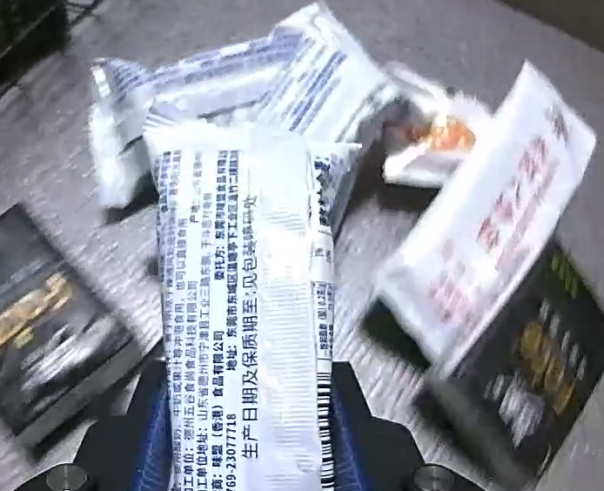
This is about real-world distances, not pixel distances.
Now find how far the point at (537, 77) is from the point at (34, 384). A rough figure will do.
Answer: It's about 0.23 metres.
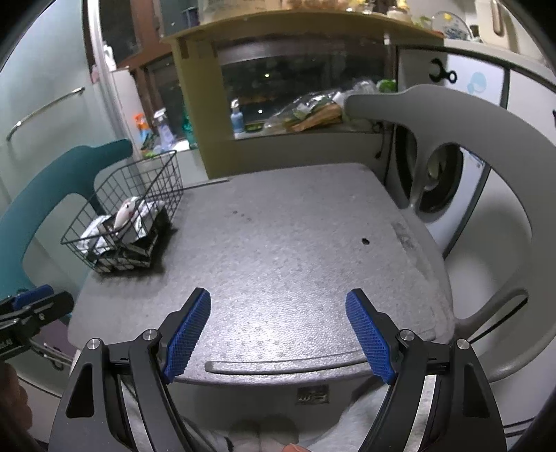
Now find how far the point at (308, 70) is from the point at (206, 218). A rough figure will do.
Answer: It's about 0.97 metres.
